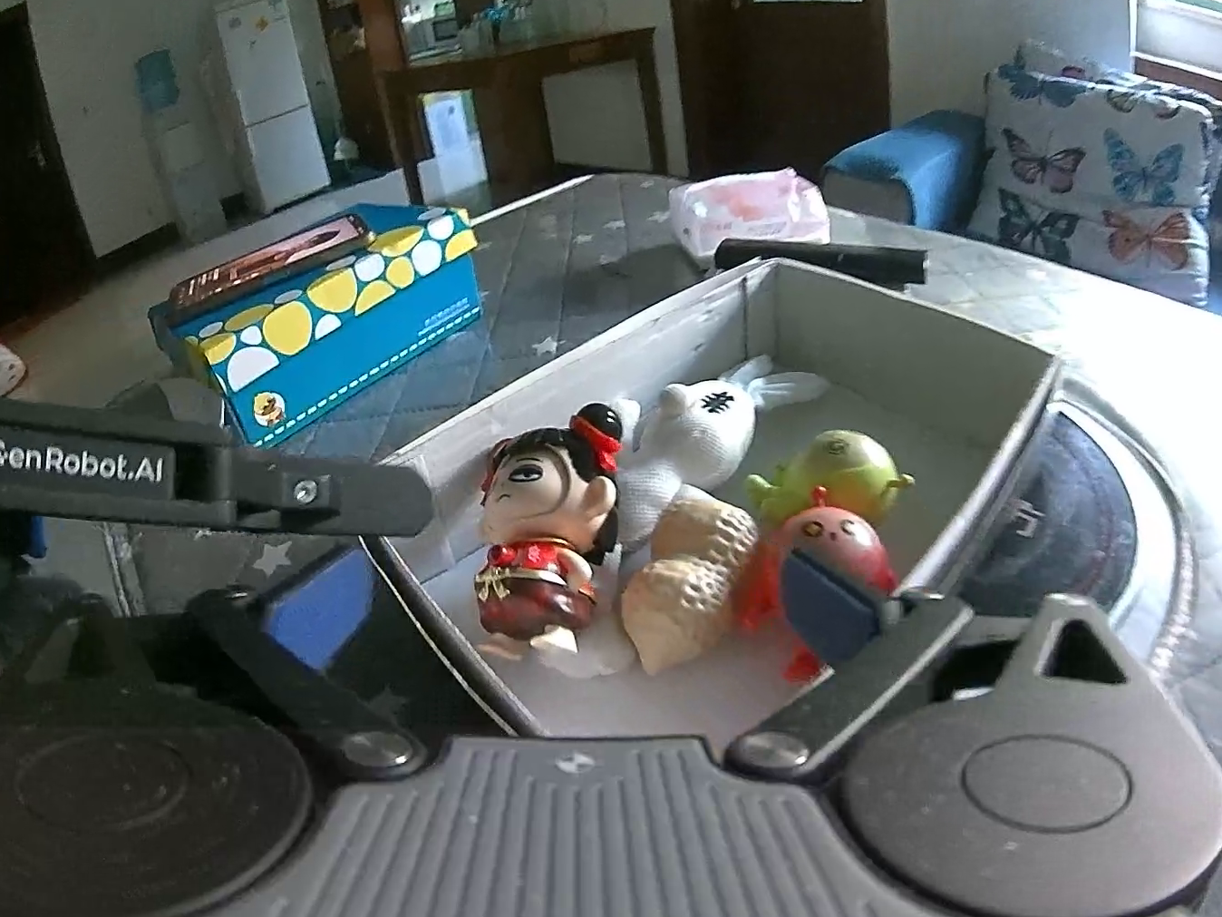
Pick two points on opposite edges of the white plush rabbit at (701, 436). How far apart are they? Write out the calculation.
True size ≈ 5.0 cm
Endpoints: (662, 393), (735, 473)
Size in the image = √((735 − 662)² + (473 − 393)²) = 108 px
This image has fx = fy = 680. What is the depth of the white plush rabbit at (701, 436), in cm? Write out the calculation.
Depth = focal length × true size / size in the image = 680 × 5.0 / 108 = 31.5 cm
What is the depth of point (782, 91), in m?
2.239
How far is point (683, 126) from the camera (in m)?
2.473
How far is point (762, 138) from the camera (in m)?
2.384
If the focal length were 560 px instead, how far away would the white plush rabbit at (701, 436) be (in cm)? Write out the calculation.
Depth = focal length × true size / size in the image = 560 × 5.0 / 108 = 25.9 cm
